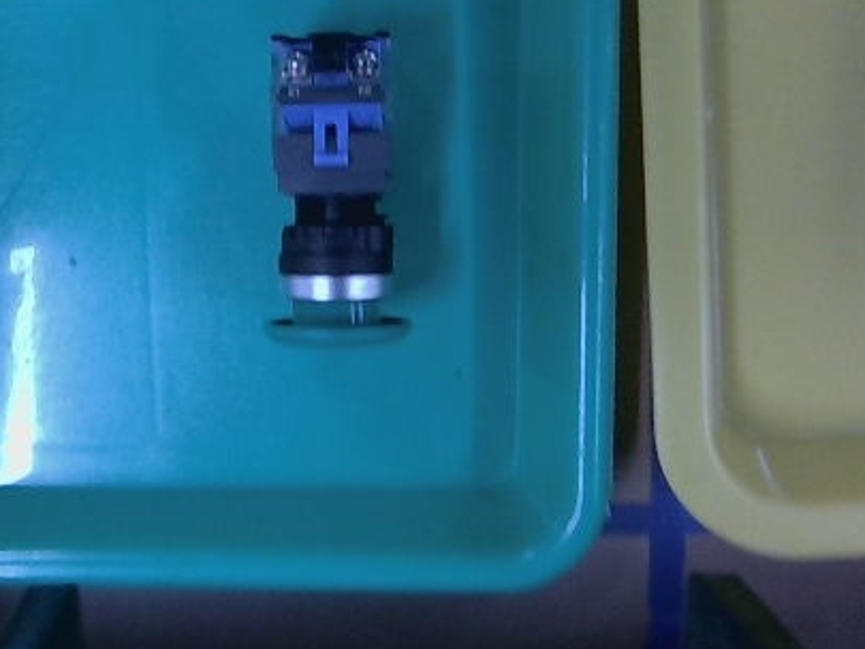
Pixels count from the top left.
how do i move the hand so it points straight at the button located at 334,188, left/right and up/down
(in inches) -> left by 0.2 / up by 2.4
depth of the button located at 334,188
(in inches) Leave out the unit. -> 9.3
